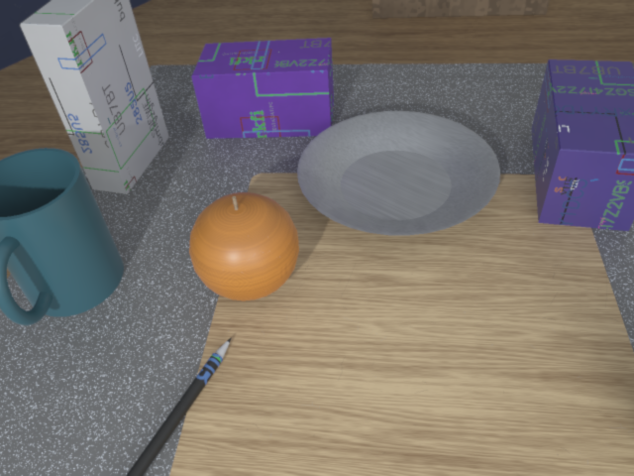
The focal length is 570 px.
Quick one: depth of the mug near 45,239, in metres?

0.363

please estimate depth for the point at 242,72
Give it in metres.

0.514

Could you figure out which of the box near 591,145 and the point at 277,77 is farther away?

point at 277,77

